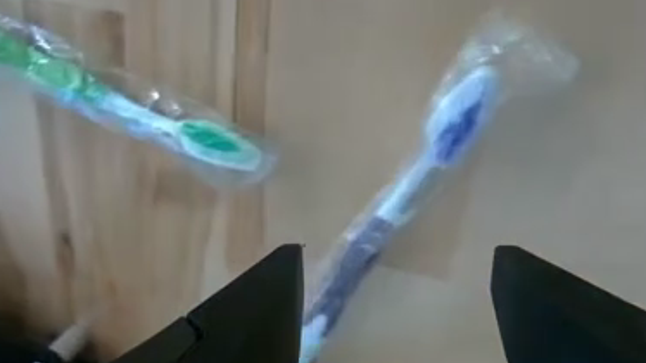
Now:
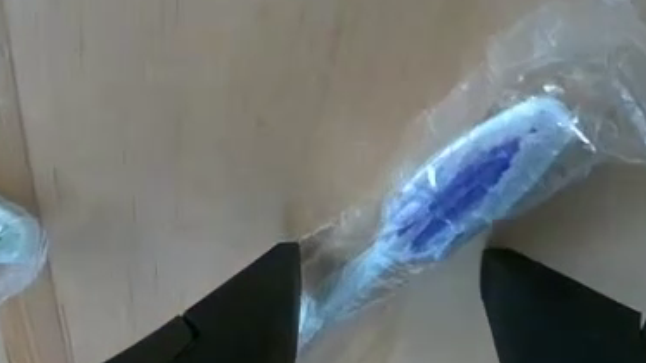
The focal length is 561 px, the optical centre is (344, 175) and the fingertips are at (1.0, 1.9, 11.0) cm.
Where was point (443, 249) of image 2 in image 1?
[459, 160]
